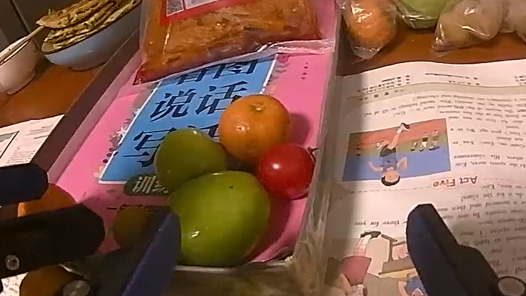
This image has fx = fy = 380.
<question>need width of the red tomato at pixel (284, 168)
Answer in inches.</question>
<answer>1.1</answer>
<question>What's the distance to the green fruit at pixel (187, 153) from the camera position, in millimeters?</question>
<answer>192</answer>
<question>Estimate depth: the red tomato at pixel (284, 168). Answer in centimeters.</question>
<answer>18.6</answer>
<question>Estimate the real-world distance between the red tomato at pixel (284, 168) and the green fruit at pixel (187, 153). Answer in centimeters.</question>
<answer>5.1</answer>
